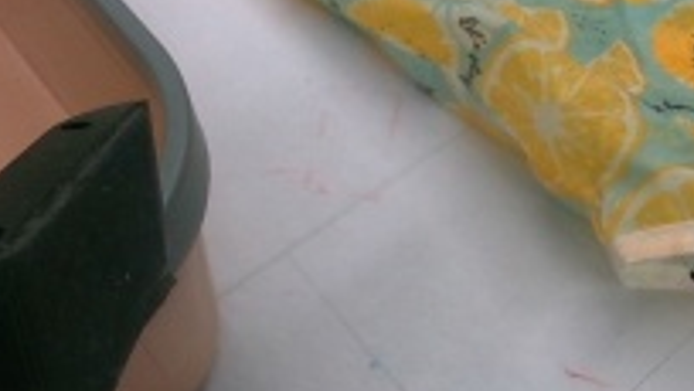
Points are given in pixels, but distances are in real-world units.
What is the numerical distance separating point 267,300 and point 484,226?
0.221ft

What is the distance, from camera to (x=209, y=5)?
26.5 cm

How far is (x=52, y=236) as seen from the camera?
0.255 feet

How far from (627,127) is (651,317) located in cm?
5.6

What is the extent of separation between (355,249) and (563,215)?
63mm

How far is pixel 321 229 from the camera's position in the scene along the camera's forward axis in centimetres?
21.9

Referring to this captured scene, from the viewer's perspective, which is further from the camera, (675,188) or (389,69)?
(389,69)

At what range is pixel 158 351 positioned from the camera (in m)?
0.16

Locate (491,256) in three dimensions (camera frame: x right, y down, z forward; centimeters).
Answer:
(4.2, 1.8, 21.3)

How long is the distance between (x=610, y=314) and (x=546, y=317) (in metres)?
0.02

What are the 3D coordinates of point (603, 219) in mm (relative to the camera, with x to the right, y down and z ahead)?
(65, 6, 183)

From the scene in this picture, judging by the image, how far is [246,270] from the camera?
0.21 meters

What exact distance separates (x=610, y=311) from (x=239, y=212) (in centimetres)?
11.1

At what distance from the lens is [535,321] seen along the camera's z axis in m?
0.20

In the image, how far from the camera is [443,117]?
0.783 ft

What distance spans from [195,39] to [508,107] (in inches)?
4.44

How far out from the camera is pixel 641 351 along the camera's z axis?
197 millimetres

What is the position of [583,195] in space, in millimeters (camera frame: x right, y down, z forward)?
(62, 0, 191)

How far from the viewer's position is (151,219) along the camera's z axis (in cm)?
10.0

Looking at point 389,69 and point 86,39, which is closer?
point 86,39
